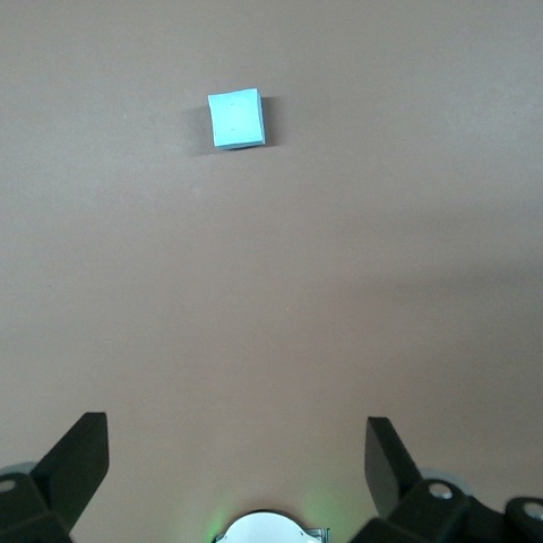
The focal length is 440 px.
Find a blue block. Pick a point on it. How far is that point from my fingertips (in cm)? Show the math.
Where the fingertips would meet: at (237, 442), depth ≈ 16.4 cm
Blue block: at (236, 118), depth ≈ 52.3 cm
Ahead = object depth - fingertip depth = 52.3 - 16.4 = 35.9 cm
Right of the fingertips ≈ -2.3 cm
Down from the fingertips ≈ -25.1 cm
Total distance = √(ahead² + right² + down²) = √(35.9² + (-2.3)² + (-25.1)²) = 43.9 cm
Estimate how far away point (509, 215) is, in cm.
58.8
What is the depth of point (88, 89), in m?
0.58
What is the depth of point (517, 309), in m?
0.61
